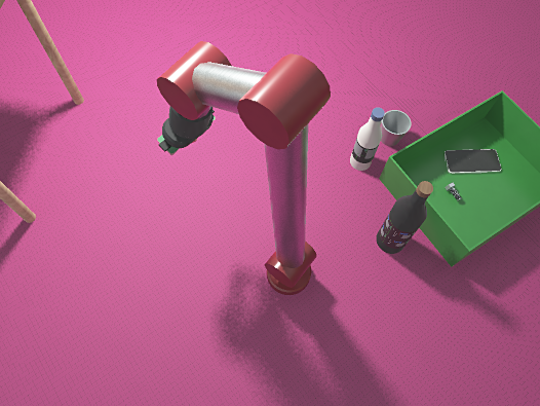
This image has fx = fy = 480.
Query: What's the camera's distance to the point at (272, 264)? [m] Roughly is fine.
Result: 1.1 m, roughly.
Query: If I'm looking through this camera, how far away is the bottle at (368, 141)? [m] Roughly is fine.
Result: Looks like 1.2 m.
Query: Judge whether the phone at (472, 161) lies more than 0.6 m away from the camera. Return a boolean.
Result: True
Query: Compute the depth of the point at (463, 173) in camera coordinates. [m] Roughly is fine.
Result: The depth is 1.3 m.
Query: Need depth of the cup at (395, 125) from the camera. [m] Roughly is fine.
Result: Roughly 1.4 m.
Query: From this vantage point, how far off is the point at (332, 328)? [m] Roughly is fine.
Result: 1.2 m, roughly.
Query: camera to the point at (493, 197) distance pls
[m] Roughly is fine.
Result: It's about 1.3 m away.
